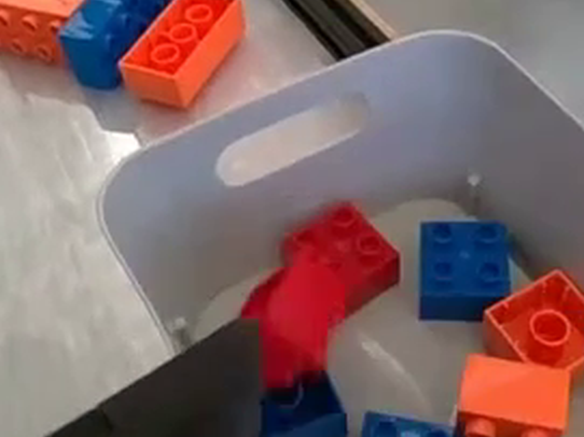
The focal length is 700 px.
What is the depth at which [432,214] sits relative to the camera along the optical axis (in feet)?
0.910

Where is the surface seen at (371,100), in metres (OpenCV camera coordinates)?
(0.028, -0.040, 0.240)

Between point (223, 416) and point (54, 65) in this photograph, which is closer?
point (223, 416)

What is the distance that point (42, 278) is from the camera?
0.296 metres

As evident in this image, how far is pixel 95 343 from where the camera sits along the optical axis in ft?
0.896

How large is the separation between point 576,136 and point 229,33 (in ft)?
0.663

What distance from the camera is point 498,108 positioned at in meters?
0.236

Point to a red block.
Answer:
[311, 293]

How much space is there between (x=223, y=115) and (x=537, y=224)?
0.373 feet

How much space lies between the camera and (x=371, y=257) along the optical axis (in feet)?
0.814

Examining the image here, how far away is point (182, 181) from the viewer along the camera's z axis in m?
0.228

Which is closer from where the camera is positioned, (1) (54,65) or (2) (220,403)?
(2) (220,403)

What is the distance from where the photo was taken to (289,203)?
0.257 meters

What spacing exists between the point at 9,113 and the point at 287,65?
139 mm

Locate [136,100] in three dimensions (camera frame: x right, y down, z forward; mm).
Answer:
(-75, -58, 356)

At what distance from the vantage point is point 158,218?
23.0cm

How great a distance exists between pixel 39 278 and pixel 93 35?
0.390 ft

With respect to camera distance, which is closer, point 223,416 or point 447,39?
point 223,416
